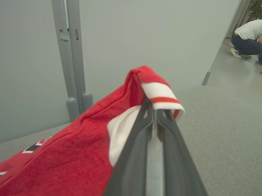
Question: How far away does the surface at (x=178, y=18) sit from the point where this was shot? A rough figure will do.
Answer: 65 cm

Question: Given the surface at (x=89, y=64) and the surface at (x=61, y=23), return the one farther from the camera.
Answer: The surface at (x=89, y=64)

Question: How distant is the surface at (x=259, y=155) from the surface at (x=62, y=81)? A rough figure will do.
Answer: 65 cm

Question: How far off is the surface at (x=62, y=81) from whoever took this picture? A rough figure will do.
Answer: 55 cm

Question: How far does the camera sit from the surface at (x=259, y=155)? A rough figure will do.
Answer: 29 cm

